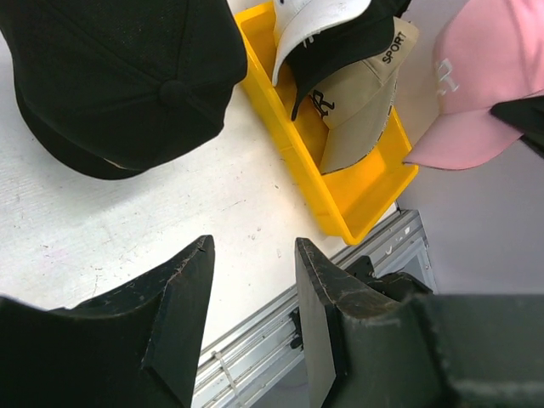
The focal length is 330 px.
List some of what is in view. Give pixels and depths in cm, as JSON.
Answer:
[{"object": "yellow tray", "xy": [357, 204], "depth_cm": 61.3}, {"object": "tan hat", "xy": [357, 115], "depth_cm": 45.8}, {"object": "plain black hat", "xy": [119, 76], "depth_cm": 18.7}, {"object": "pink hat", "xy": [484, 76], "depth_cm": 34.7}, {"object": "white hat", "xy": [310, 21], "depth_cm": 37.7}]

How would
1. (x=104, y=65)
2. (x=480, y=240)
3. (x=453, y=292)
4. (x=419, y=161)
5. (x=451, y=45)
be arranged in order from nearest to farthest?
(x=104, y=65) → (x=451, y=45) → (x=419, y=161) → (x=480, y=240) → (x=453, y=292)

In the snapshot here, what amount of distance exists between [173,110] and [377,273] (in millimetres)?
553

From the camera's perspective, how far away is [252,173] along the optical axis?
49.9 centimetres

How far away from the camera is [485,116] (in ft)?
1.159

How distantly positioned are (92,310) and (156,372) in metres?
0.023

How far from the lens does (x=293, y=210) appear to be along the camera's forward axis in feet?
1.766

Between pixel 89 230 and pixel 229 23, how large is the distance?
27.3 cm

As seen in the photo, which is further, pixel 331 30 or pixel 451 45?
pixel 331 30

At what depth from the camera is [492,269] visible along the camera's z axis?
66.1cm

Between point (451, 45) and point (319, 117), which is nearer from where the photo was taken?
point (451, 45)

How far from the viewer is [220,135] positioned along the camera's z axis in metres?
0.472

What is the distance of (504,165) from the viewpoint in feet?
1.882

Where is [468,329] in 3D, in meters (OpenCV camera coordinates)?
(0.020, 0.012, 0.032)

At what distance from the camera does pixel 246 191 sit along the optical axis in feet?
1.611

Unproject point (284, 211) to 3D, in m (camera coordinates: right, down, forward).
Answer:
(0.029, 0.006, 0.528)

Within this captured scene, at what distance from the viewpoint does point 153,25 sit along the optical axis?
0.598 ft

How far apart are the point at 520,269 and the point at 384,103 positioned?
0.456 m
